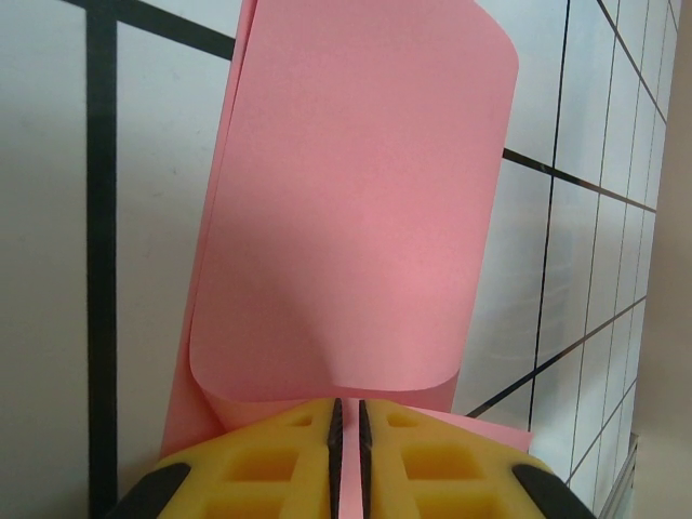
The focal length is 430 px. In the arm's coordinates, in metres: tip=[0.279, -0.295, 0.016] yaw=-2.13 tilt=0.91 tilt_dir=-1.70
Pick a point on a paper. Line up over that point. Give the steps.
Paper: pixel (366, 114)
Going straight down, the gripper lands at: (336, 412)
Offset right in the picture ~ 0.014 m
Offset up in the picture ~ 0.068 m
Picture right, in the arm's axes = (cos(yaw), sin(yaw)) = (cos(-2.13), sin(-2.13)) = (-0.531, -0.848)
Picture up, in the arm's axes = (-sin(yaw), cos(yaw)) = (0.848, -0.531)
Move = offset right * picture right + offset up * picture up = 0.014 * (-0.531, -0.848) + 0.068 * (0.848, -0.531) = (0.050, -0.048) m
Target = tip + move = (0.279, -0.295) + (0.050, -0.048) = (0.329, -0.343) m
Length of the move = sqrt(0.050**2 + (-0.048)**2) = 0.069 m
Lined up before moving (within 0.02 m)? 0.069 >= 0.02, so no
